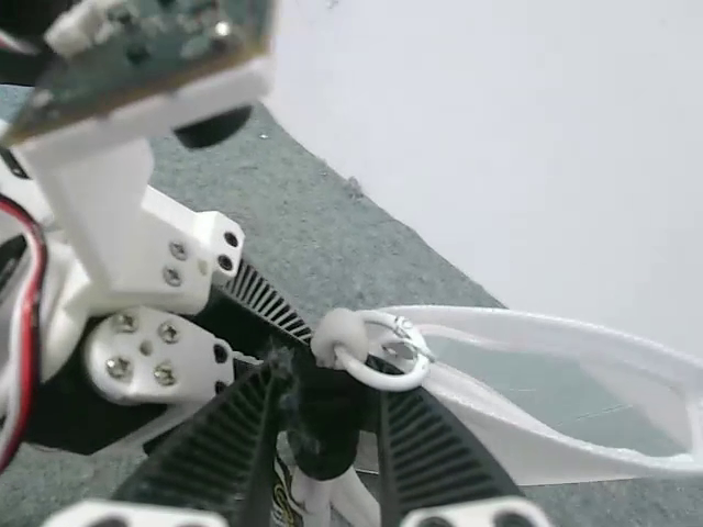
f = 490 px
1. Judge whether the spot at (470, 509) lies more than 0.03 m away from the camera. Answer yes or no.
yes
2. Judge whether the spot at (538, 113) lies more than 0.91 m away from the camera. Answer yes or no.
no
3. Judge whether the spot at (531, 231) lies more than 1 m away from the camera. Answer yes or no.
no
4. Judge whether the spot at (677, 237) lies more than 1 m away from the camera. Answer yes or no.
no
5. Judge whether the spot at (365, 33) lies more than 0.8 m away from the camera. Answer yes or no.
no
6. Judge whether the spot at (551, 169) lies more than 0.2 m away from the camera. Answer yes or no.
yes
